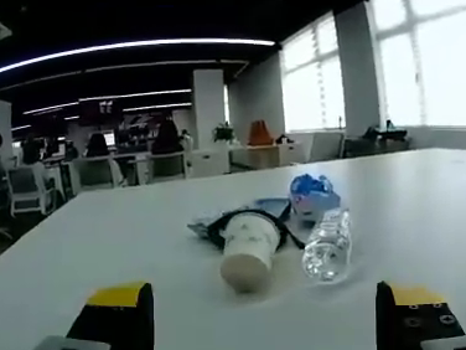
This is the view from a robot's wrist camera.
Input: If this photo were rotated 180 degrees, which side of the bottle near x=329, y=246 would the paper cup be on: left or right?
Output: Right
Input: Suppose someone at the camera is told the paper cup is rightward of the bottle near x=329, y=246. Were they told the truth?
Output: No
